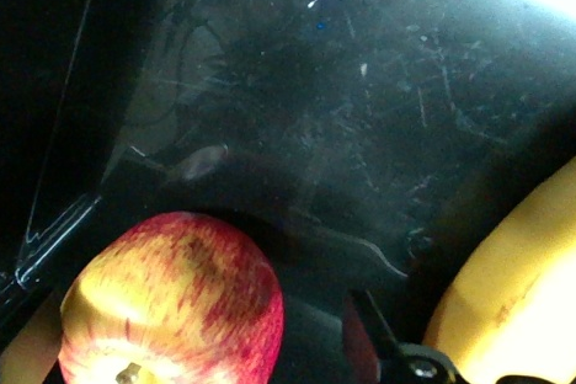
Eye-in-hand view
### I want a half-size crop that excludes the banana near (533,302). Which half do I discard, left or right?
right

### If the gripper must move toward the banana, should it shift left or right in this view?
right

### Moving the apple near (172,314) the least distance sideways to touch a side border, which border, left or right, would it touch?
left

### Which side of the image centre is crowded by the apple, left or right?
left

